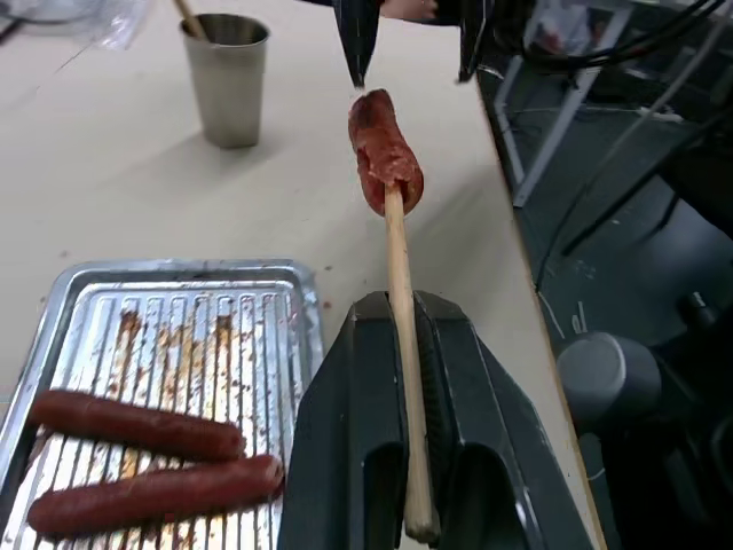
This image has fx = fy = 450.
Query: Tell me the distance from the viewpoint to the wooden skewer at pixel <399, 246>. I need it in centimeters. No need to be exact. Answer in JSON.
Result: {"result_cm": 11}
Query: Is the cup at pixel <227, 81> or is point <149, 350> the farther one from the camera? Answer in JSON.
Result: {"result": "cup at pixel <227, 81>"}
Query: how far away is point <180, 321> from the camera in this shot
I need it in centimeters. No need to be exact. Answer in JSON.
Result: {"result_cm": 24}
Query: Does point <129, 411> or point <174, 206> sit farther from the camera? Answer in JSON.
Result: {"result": "point <174, 206>"}
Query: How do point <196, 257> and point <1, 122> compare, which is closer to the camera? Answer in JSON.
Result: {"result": "point <196, 257>"}
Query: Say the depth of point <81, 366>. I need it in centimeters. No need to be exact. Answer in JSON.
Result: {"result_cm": 21}
